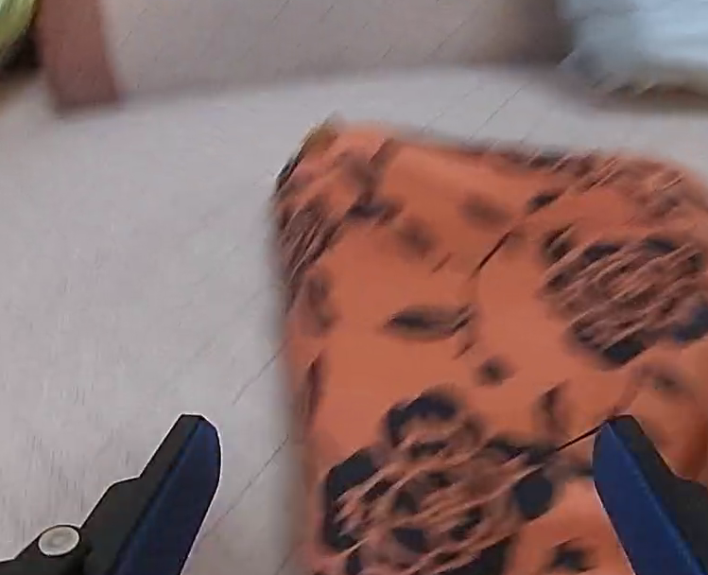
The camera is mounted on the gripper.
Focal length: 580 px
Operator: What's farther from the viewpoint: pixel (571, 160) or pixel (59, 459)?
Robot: pixel (571, 160)
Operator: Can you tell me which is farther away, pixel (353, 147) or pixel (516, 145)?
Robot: pixel (516, 145)
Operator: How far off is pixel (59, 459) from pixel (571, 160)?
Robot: 0.319 m
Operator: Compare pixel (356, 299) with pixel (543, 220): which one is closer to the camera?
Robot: pixel (356, 299)
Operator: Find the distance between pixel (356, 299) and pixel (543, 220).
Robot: 0.116 m
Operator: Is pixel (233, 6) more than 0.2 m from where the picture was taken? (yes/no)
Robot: yes
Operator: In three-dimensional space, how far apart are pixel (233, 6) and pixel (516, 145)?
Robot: 0.275 m
